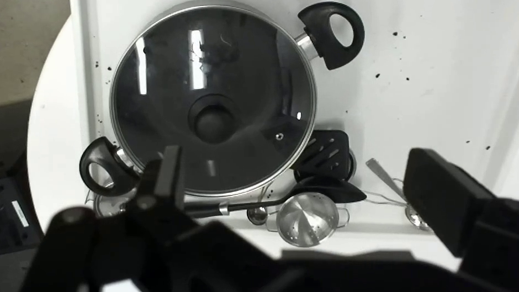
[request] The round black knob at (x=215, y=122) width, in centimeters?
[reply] Probably around 4.3 cm.
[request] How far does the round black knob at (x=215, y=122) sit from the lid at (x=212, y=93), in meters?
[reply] The distance is about 0.049 m.
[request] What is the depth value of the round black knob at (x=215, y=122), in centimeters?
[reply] The depth is 44.3 cm.
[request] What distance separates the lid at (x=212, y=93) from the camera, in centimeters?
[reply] I'd say 47.9 cm.
